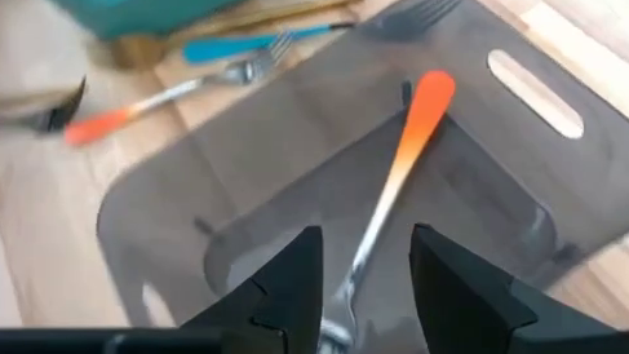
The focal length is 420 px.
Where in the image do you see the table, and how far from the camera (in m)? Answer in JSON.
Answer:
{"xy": [38, 206], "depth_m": 0.284}

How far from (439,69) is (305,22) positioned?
108 mm

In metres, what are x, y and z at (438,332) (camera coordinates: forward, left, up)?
(0.087, -0.026, -0.032)

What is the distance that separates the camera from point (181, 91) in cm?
30.5

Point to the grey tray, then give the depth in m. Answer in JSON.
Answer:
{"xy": [567, 212], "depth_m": 0.225}

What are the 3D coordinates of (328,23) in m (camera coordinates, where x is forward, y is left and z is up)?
(0.310, -0.011, 0.113)

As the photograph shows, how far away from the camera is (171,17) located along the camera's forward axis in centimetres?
31.0

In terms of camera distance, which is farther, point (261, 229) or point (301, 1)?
point (301, 1)

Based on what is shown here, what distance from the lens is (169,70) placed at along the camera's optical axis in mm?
316

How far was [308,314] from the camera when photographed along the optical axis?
0.076 meters

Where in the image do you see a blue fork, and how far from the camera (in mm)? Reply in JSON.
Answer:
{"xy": [238, 48], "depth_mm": 313}

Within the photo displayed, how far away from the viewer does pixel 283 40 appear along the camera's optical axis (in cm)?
30.9

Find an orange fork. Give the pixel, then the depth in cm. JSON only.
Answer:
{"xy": [393, 180], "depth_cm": 23.1}

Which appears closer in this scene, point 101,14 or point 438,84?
point 438,84

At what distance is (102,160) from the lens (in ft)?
0.956

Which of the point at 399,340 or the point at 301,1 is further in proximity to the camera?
the point at 301,1

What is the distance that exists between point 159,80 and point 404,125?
18.2 centimetres

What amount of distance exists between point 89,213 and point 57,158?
0.055m

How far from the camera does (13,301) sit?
25.8 cm

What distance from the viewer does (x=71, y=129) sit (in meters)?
0.307

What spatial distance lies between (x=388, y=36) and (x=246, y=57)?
10.4cm
